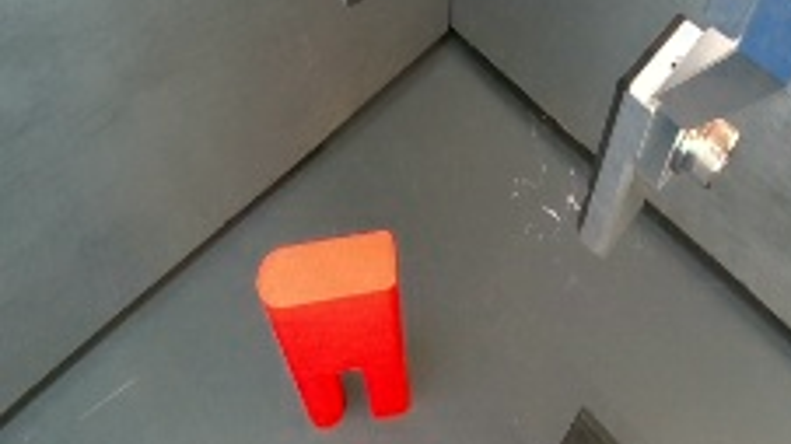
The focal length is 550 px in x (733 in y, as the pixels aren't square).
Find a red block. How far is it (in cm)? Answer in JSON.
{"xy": [334, 305], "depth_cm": 20.7}
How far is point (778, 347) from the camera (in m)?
0.302
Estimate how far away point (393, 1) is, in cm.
38.3
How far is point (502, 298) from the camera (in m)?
0.317
